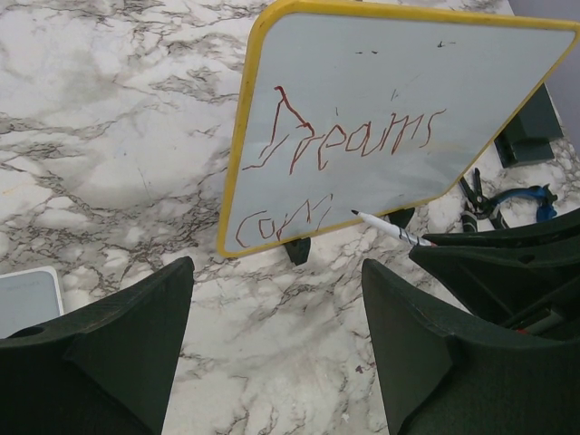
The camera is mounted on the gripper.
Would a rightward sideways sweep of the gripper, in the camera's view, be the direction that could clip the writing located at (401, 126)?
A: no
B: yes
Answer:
B
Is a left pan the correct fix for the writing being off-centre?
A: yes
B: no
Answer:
B
